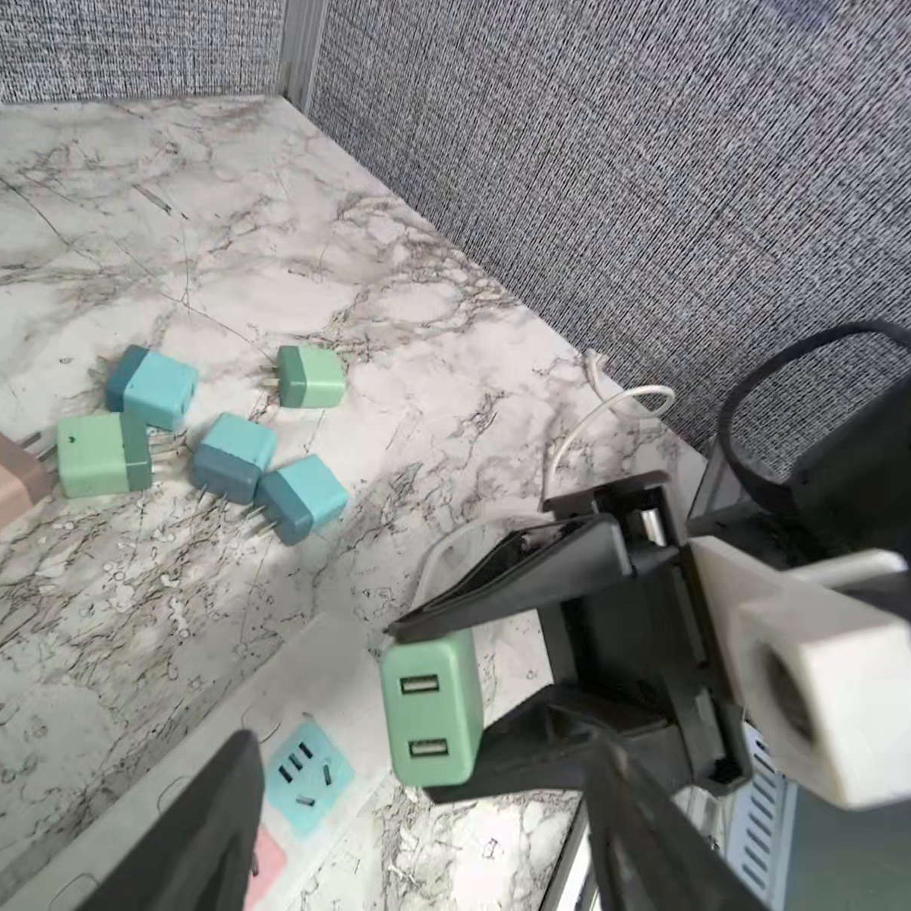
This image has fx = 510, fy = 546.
Would you say the teal socket located at [426, 672] is less than 16 cm from the gripper's fingertips?
Yes

For alignment with the long white power strip located at [315, 685], what lateral step should the arm take, in cm? Roughly is fine.
5 cm to the left

